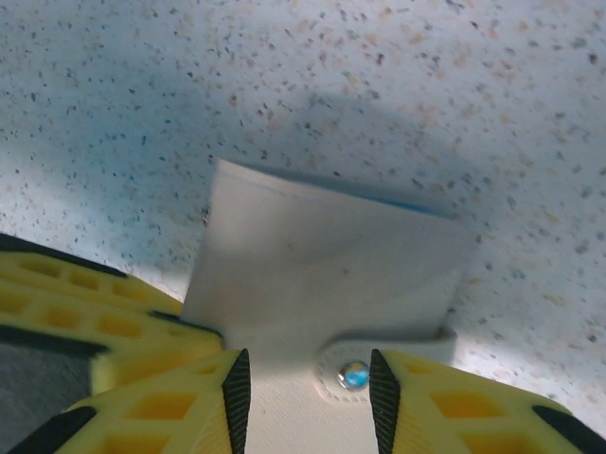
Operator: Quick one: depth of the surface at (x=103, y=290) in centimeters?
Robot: Roughly 10.2 cm.
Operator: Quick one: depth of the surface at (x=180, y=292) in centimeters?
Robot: Roughly 16.3 cm.
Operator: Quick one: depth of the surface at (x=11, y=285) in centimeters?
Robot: Roughly 8.3 cm.
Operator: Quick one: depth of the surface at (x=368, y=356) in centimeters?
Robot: Roughly 11.3 cm.
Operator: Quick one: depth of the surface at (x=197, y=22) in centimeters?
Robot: Roughly 14.6 cm.
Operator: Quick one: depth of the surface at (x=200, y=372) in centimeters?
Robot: Roughly 7.8 cm.
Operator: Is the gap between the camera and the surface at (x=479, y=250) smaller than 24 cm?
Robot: Yes.
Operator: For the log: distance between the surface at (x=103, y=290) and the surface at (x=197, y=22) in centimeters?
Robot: It's about 11.0 cm.
